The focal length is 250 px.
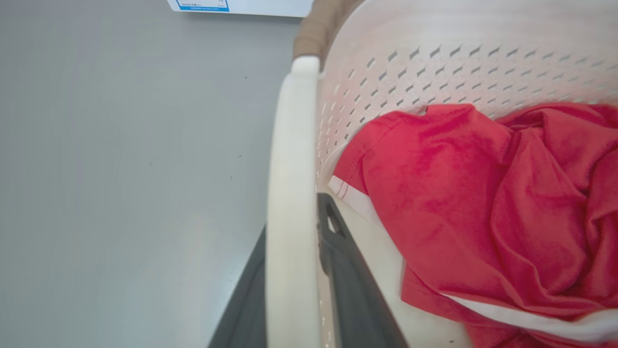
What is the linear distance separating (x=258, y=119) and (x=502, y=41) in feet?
0.714

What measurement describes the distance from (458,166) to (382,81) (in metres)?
0.086

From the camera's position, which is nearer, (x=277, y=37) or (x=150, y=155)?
(x=150, y=155)

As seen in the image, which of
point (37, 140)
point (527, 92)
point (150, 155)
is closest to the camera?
point (527, 92)

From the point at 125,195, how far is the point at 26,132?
8.42 inches

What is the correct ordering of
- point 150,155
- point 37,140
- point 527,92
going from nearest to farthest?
point 527,92
point 150,155
point 37,140

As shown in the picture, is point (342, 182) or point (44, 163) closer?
point (342, 182)

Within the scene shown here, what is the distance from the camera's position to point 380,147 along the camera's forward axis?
195 mm

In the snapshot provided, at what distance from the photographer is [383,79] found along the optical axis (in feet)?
0.556

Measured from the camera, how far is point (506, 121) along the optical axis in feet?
0.647

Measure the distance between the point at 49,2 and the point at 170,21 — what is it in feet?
0.660

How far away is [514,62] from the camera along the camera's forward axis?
0.167 m

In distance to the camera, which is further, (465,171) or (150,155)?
(150,155)

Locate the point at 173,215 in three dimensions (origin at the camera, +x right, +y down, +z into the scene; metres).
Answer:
(-0.133, 0.041, 0.247)

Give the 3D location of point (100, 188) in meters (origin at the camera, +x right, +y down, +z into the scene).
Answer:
(-0.224, 0.015, 0.269)

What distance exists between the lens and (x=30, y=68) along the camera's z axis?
0.344 m

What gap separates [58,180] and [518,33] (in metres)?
0.464

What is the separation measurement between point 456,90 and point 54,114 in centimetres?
47.7

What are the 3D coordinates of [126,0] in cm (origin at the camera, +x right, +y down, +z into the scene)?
(-27.0, -25.7, 37.1)

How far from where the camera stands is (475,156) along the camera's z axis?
18.7 cm

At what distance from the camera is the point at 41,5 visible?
36.3 centimetres

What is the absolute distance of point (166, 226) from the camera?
0.244 meters

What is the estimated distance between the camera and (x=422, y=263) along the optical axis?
179 mm
